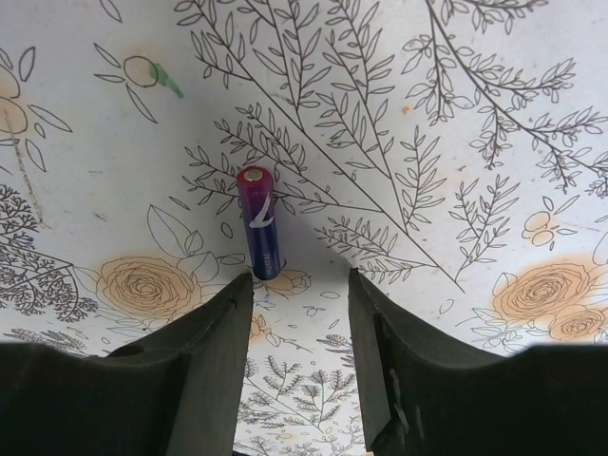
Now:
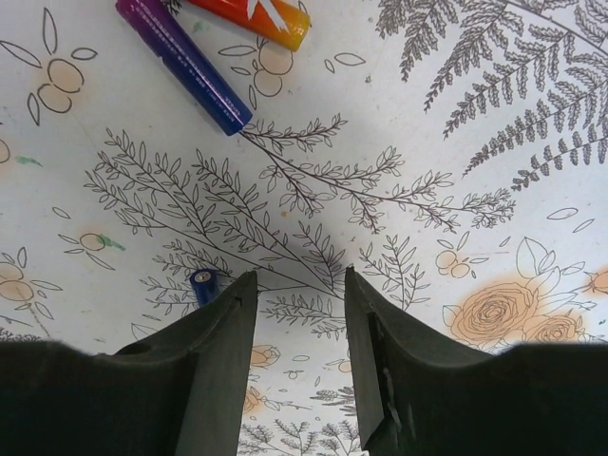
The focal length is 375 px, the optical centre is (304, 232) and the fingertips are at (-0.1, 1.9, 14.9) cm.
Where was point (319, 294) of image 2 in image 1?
[389, 226]
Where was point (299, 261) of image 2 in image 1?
[390, 178]
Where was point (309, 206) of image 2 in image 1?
[438, 109]
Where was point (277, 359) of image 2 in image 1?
[304, 290]
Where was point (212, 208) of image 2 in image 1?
[323, 72]
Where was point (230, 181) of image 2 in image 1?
[364, 41]
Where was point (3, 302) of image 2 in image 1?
out of view
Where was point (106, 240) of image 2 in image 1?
[162, 75]
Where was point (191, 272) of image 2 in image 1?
[255, 156]
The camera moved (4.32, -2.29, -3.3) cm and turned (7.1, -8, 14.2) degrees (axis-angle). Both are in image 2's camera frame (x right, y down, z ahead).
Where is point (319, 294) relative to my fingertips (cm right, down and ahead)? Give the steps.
In image 1: (389, 226)
Lens distortion: small
Corrected for the turn = (389, 226) rotated by (-7.1, 8, -14.2) degrees = (448, 245)
Disparity in x = 448 - 319 = 129 px
Pixels from centre = 448 - 304 = 144 px
Depth = (focal length · move right - pixels from centre · move ahead) / disparity = (375 · 4.32 - 144 · (-3.3)) / 129 = (1620 - (-475.2)) / 129 = 2095.2 / 129 = 16.2 cm
Right of the camera = (x - centre x) · depth / focal length = (319 - 304) · 16.2 / 375 = 0.6 cm
Down from the camera = (y - centre y) · depth / focal length = (294 - 232) · 16.2 / 375 = 2.7 cm
Offset = (right, down, depth) - fingertips = (0.6, 2.7, 16.2) - (-0.1, 1.9, 14.9) = (0.7, 0.8, 1.3) cm
Between the fingers? maybe
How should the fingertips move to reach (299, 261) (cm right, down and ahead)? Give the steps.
In image 1: (390, 178)
Lens distortion: small
Corrected for the turn = (390, 178) rotated by (-7.1, 8, -14.2) degrees = (434, 197)
Disparity in x = 434 - 299 = 135 px
Pixels from centre = 434 - 304 = 130 px
Depth = (focal length · move right - pixels from centre · move ahead) / disparity = (375 · 4.32 - 130 · (-3.3)) / 135 = (1620 - (-429)) / 135 = 2049 / 135 = 15.2 cm
Right of the camera = (x - centre x) · depth / focal length = (299 - 304) · 15.2 / 375 = -0.2 cm
Down from the camera = (y - centre y) · depth / focal length = (261 - 232) · 15.2 / 375 = 1.2 cm
Offset = (right, down, depth) - fingertips = (-0.2, 1.2, 15.2) - (-0.1, 1.9, 14.9) = (-0.1, -0.7, 0.3) cm
Between the fingers? maybe
